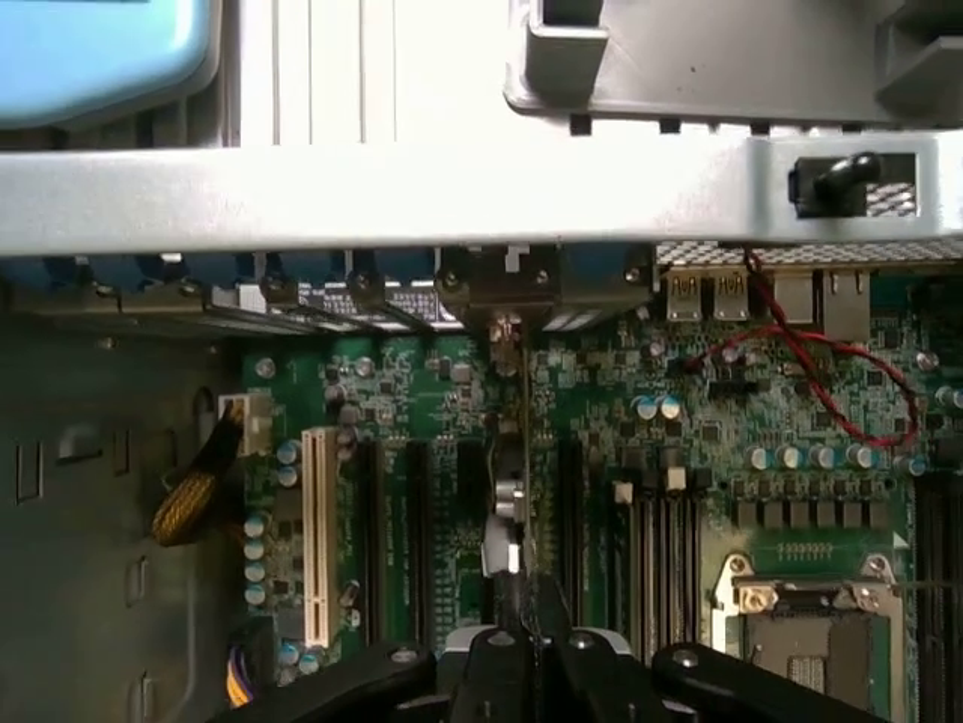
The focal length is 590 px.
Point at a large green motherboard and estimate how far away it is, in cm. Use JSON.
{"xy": [707, 511], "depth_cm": 24.1}
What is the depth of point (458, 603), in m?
0.24
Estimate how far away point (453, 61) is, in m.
0.27
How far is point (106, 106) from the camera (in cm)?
23.3
